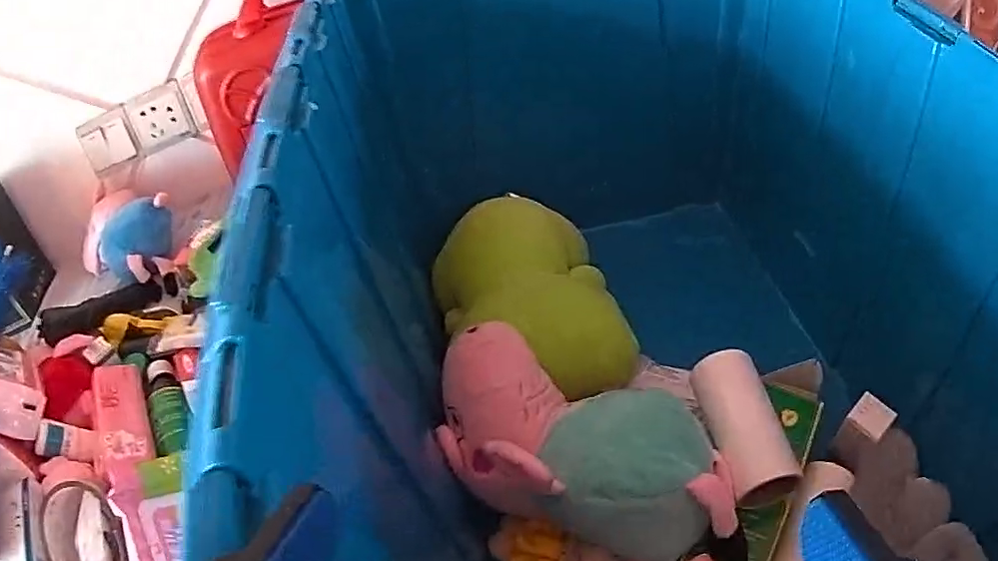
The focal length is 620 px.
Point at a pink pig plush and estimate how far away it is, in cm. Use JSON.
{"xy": [567, 446], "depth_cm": 35.0}
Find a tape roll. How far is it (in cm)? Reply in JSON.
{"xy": [83, 536], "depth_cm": 33.0}
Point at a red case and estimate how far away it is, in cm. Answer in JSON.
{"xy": [248, 77], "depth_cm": 54.7}
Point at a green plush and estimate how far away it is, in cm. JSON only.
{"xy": [537, 296], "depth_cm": 43.4}
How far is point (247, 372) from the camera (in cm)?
15.0
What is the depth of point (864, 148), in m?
0.398
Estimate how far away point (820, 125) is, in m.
0.440
